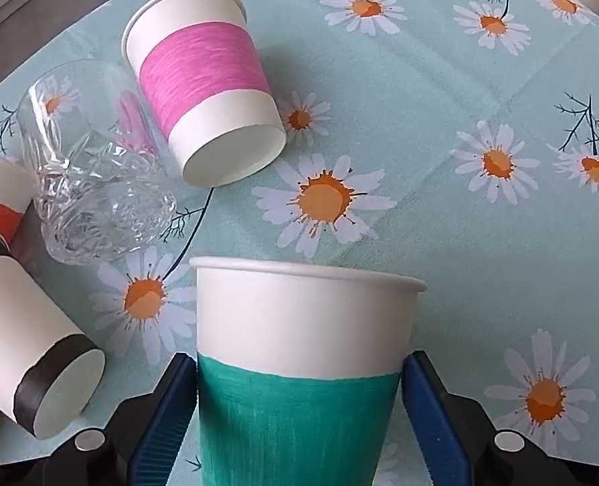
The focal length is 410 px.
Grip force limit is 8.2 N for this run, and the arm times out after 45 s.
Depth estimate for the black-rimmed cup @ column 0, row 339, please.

5.4 in, roughly.

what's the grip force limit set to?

8.2 N

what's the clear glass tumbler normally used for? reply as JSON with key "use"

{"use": "holding drinks"}

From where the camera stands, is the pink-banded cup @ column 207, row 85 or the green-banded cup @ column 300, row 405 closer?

Going with the green-banded cup.

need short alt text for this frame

Cups on a daisy-print tablecloth

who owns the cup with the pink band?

The photo doesn't show who owns it, so I can't tell.

